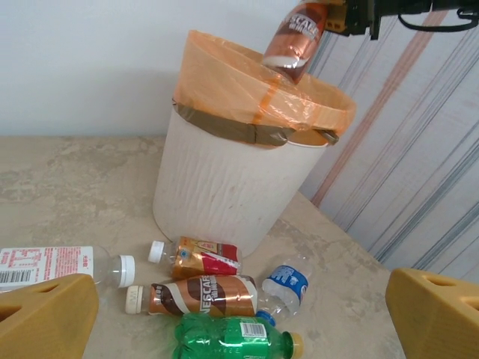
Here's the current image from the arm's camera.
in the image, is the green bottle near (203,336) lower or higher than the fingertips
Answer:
lower
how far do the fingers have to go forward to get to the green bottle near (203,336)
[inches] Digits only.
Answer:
5.5
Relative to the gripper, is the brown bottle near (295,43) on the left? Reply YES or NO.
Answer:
NO
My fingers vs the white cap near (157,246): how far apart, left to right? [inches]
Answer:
left by 4.5
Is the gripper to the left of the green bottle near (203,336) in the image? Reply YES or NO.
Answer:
NO
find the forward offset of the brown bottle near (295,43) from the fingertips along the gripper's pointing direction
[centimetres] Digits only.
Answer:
31.4
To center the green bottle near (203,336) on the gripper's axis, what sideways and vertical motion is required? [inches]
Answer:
left by 1.5; down by 8.8
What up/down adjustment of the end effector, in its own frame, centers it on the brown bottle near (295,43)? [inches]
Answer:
up by 2.5
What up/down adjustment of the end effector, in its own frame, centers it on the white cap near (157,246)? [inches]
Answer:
down by 7.8
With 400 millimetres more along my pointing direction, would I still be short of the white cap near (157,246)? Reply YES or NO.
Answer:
NO
